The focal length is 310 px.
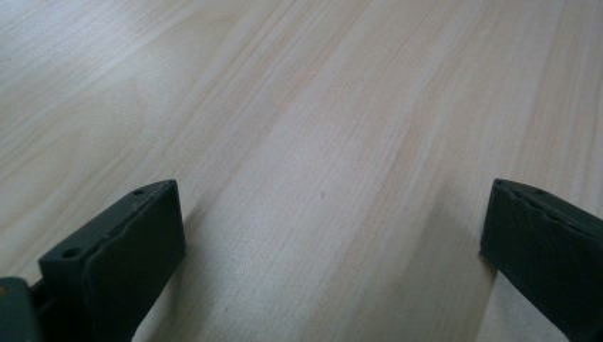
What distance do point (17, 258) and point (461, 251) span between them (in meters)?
0.143

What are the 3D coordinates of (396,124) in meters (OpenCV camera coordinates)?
(0.037, -0.018, 0.122)

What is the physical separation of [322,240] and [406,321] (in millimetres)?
34

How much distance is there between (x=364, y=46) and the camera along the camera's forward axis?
0.140 metres

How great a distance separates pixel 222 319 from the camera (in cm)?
9.1

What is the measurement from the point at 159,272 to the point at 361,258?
0.059 metres

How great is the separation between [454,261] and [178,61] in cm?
13.4

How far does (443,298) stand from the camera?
0.093 metres

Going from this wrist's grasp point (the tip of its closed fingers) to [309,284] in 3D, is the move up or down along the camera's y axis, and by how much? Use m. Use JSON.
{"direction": "down", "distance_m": 0.027}

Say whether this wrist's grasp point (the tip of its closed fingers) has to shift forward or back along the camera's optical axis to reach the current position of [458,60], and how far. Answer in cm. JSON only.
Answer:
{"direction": "forward", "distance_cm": 1.9}

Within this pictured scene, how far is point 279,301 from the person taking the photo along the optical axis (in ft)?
0.305

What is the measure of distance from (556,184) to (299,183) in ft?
0.294

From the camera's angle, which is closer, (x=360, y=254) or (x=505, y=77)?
(x=360, y=254)

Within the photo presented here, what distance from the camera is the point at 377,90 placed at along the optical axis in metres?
0.129

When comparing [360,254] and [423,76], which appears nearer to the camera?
[360,254]

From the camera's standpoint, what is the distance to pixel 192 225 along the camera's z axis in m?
0.103

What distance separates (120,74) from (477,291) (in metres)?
0.158

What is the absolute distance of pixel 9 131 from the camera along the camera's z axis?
119 millimetres

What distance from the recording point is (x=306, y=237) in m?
0.102

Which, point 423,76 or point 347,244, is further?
point 423,76

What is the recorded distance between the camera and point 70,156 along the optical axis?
0.376 ft

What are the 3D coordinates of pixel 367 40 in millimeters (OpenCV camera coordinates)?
(30, -60, 141)

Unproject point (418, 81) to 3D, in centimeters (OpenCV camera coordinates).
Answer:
(5.0, -3.8, 13.0)

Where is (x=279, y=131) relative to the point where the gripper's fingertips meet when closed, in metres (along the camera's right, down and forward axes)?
(-0.018, -0.023, 0.006)

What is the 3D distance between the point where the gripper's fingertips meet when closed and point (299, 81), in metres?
0.050
